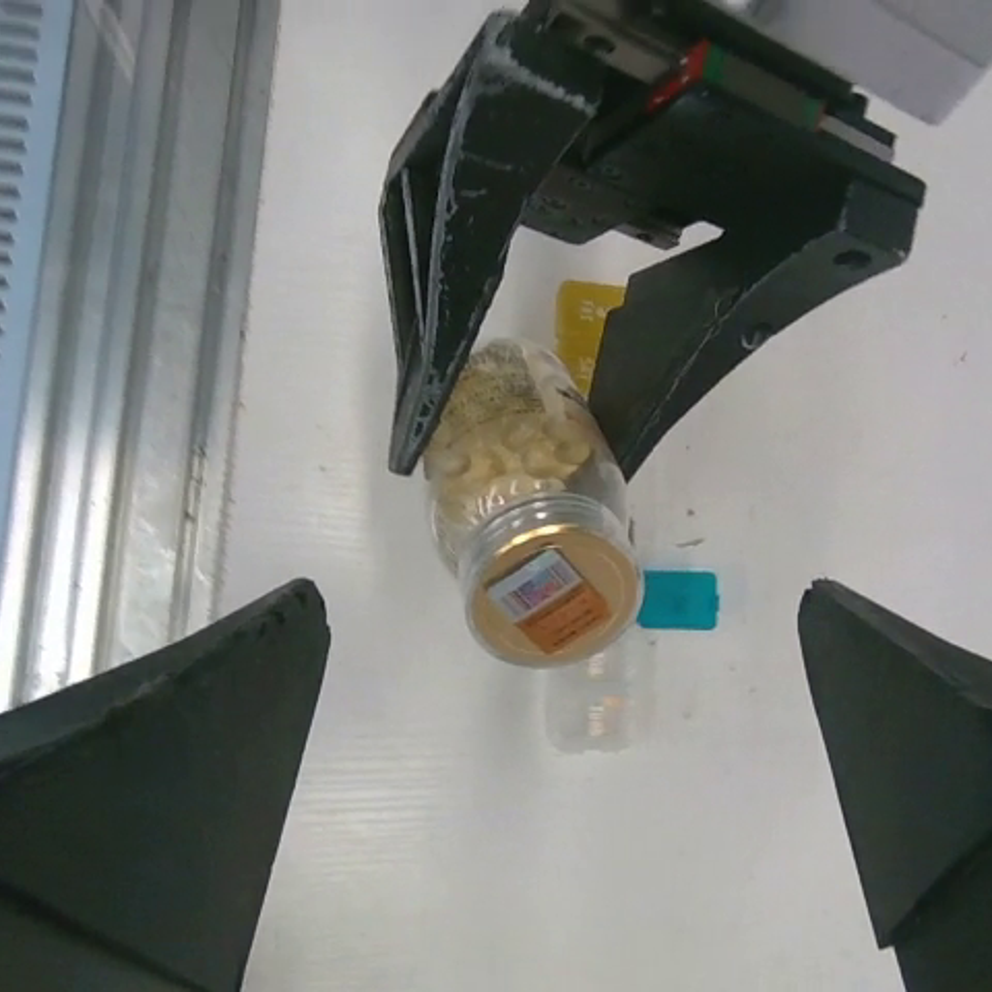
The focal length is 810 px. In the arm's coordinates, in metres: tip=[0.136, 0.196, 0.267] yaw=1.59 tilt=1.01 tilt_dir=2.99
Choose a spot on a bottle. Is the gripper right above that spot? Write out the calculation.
Bottle: pixel (525, 484)
Where the gripper would land: (539, 595)
Gap right in the image ≈ -0.002 m
Gap up in the image ≈ 0.024 m
Image right, in the arm's axes = (cos(yaw), sin(yaw)) = (cos(1.59), sin(1.59)) = (-0.019, 1.000)
Image up, in the arm's axes = (-sin(yaw), cos(yaw)) = (-1.000, -0.019)
Move = gap right × image right + gap up × image up = -0.002 × (-0.019, 1.000) + 0.024 × (-1.000, -0.019) = (-0.024, -0.002) m
New position = tip + move = (0.136, 0.196) + (-0.024, -0.002) = (0.112, 0.194) m
Distance to move = √((-0.024)² + (-0.002)²) = 0.024 m
Lined up (within 0.02 m)? 0.024 ≥ 0.02, so no
